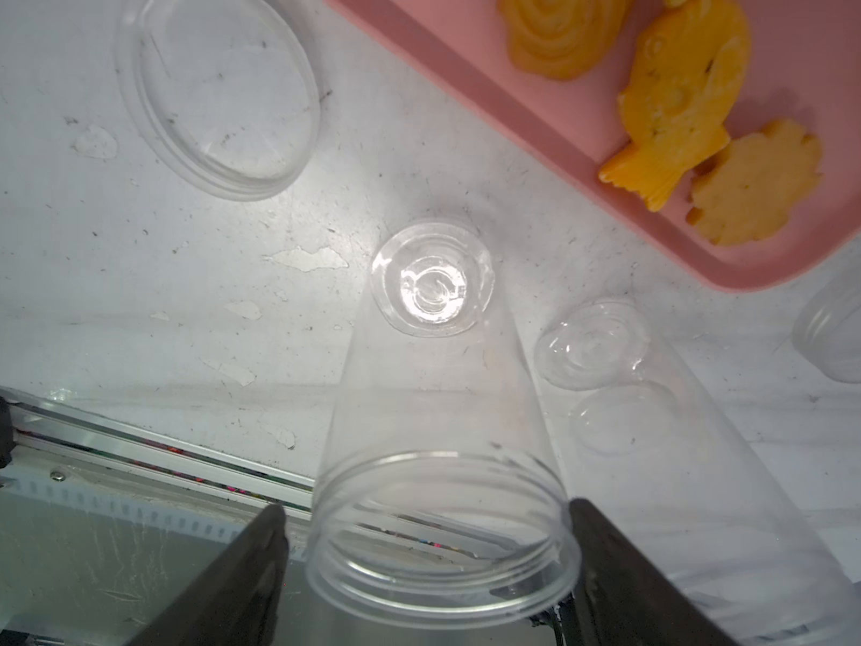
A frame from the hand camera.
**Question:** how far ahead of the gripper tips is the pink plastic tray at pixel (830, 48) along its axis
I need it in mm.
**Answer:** 87

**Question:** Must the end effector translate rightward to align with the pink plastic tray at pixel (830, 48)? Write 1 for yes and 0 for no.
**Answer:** 1

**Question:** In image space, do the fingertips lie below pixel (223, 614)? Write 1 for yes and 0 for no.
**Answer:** 0

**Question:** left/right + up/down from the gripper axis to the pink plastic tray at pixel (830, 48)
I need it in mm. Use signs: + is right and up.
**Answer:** 137, 109

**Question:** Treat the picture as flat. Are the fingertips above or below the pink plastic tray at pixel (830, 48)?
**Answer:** below

